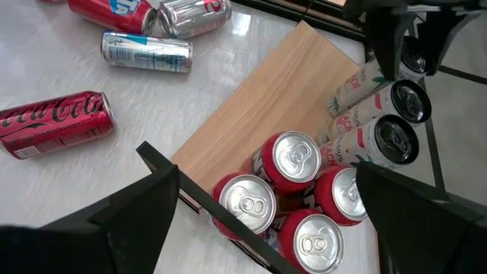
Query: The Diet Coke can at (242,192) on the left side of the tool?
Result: Yes
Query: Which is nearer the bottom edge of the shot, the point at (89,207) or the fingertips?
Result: The point at (89,207)
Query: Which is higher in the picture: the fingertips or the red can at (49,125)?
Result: The red can at (49,125)
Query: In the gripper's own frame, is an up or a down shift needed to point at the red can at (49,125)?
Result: Down
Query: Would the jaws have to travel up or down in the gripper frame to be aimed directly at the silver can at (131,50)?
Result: Up
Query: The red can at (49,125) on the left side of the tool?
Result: Yes
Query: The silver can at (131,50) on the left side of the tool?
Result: Yes
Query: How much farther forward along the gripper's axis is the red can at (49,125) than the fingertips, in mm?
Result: 185 millimetres
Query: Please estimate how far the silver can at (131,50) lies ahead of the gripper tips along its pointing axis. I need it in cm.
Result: 29.7 centimetres
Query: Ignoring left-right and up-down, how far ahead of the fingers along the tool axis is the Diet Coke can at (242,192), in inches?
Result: 4.0 inches
